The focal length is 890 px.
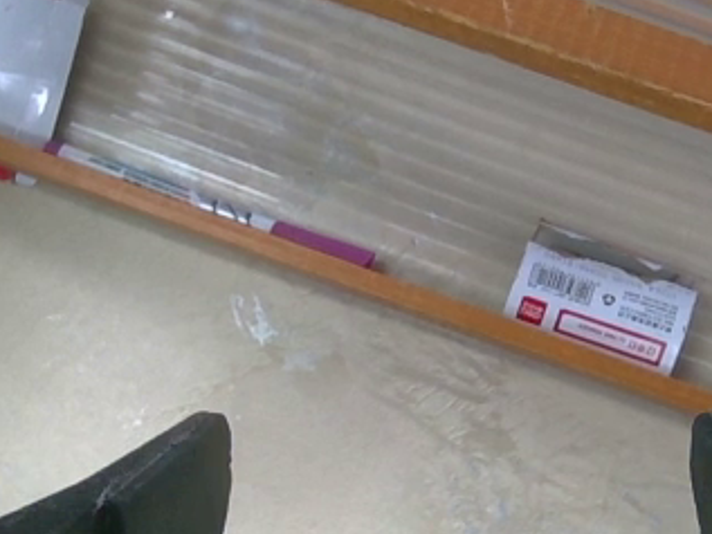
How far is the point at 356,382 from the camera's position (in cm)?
35.2

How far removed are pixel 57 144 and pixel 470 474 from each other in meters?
0.22

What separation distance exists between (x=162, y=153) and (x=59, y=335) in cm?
8.6

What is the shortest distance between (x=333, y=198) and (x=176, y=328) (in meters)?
0.08

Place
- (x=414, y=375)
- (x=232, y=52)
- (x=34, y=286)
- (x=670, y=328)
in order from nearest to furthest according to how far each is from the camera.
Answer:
(x=670, y=328) → (x=414, y=375) → (x=34, y=286) → (x=232, y=52)

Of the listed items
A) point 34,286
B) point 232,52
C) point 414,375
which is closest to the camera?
point 414,375

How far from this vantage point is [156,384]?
35.9 centimetres

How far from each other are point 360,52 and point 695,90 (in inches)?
8.33

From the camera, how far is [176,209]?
350 millimetres

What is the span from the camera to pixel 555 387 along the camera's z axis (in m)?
0.34

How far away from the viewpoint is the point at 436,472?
1.112 feet

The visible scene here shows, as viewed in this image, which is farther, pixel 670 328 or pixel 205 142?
pixel 205 142

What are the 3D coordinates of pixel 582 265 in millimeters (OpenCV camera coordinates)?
(88, -1, 338)

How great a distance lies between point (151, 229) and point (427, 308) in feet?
0.41

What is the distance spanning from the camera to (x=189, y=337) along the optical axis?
1.193 feet

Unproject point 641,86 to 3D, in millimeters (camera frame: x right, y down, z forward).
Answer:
(68, -43, 208)

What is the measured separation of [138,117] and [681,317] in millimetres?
240

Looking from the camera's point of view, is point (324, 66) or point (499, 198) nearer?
point (499, 198)

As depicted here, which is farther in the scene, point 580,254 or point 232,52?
point 232,52

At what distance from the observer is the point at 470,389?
34.8cm

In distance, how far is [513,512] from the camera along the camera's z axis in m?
0.33

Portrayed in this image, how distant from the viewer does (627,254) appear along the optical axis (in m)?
0.34

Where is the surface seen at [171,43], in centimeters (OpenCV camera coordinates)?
(-7.9, -9.6, 40.3)
